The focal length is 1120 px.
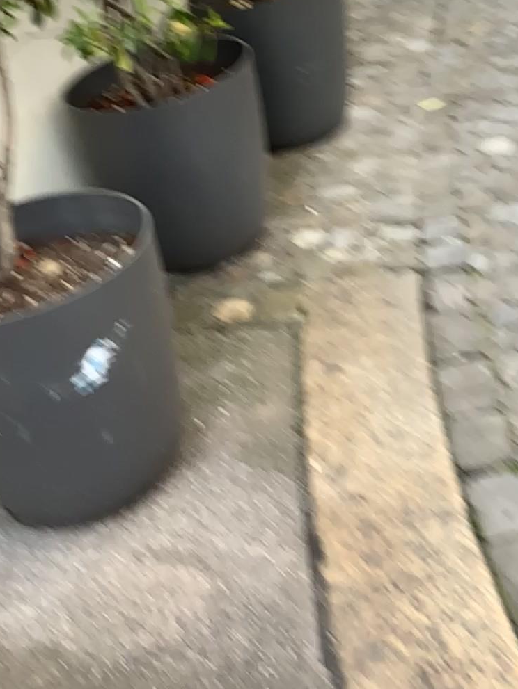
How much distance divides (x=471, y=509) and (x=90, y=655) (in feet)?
2.42

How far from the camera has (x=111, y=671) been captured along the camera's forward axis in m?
1.97

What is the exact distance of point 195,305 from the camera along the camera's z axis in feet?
9.61

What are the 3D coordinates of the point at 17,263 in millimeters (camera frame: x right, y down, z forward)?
(-489, -163, 2255)

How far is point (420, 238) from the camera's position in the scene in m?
3.04

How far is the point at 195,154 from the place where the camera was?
9.55 ft

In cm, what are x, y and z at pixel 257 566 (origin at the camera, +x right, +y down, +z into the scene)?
(0, 41, 212)

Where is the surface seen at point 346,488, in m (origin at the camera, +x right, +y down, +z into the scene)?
(0.17, 0.28, 2.24)

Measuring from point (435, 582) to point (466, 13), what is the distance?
322 cm

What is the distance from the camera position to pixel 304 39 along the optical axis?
3.54 m

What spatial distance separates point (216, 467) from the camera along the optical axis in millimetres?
2385

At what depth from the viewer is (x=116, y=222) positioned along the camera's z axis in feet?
7.66

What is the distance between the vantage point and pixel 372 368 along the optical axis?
2572 millimetres

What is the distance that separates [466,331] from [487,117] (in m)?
1.26

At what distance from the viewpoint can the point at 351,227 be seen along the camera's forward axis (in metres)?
3.17
